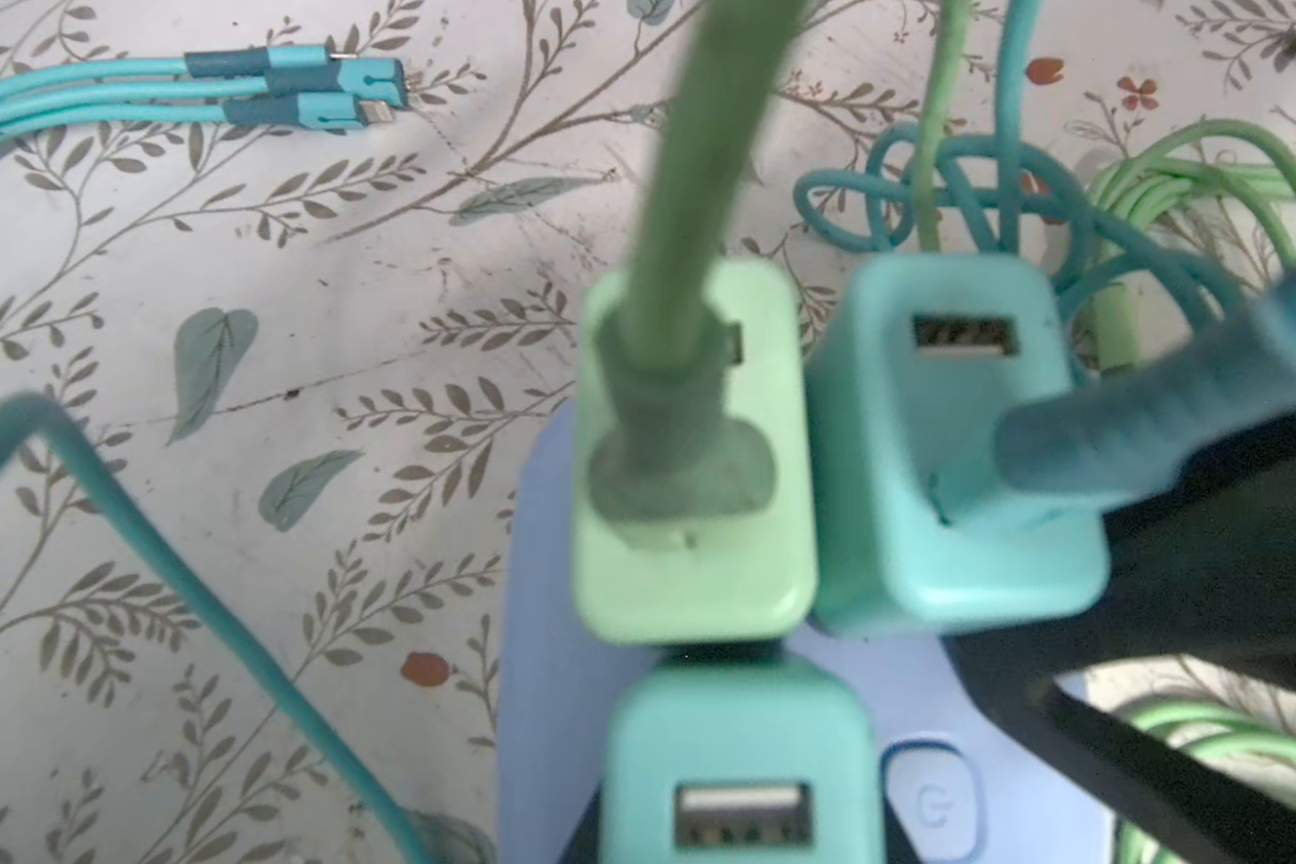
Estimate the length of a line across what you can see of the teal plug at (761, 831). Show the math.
True size ~ 2.6 cm
Edges: (600, 831), (883, 831)
Size in the image = 883 - 600 = 283 px
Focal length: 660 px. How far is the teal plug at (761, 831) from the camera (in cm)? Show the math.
Depth = focal length * true size / size in the image = 660 * 2.6 / 283 = 6.1 cm
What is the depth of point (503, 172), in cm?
17.2
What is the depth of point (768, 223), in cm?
17.0
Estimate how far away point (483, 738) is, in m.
0.133
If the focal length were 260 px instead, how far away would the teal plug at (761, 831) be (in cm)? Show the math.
Depth = focal length * true size / size in the image = 260 * 2.6 / 283 = 2.4 cm
